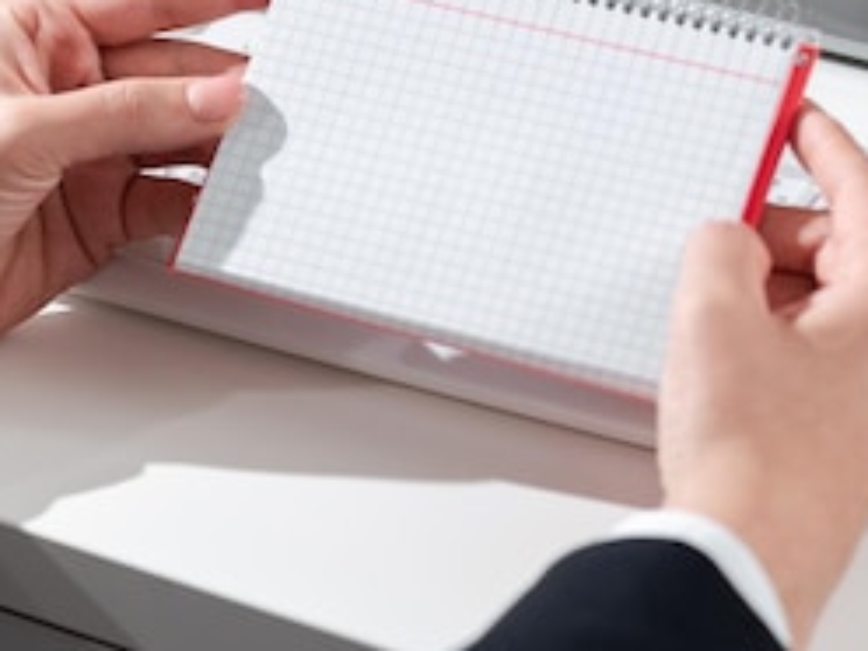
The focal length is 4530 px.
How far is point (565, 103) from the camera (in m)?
1.179
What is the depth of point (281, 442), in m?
1.183
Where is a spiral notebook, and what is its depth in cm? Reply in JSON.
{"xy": [491, 141], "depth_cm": 117.8}
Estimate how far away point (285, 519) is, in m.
1.153
